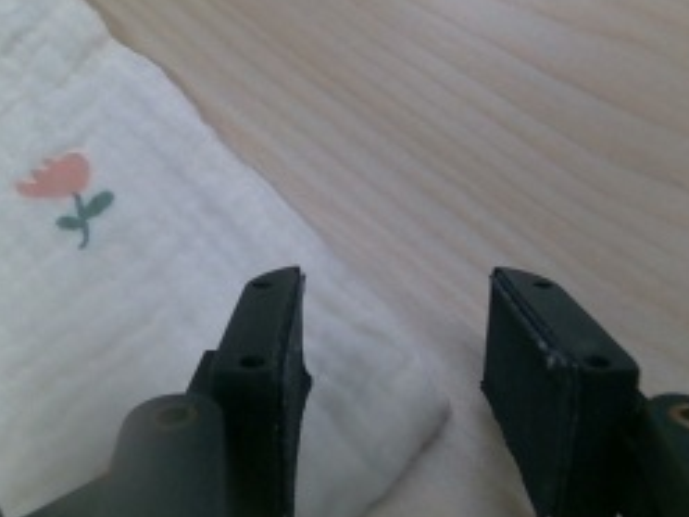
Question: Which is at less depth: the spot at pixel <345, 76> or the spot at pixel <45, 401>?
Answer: The spot at pixel <45, 401>

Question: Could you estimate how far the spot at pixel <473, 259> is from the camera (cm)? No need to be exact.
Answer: 13 centimeters

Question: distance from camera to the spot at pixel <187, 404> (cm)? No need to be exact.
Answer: 7 centimeters

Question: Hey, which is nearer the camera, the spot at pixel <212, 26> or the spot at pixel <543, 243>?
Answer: The spot at pixel <543, 243>

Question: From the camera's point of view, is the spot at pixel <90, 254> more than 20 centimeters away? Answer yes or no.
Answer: No

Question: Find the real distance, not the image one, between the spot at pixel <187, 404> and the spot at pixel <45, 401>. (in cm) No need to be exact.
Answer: 7 centimeters

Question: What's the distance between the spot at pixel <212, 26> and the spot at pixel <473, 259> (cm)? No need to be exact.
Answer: 10 centimeters

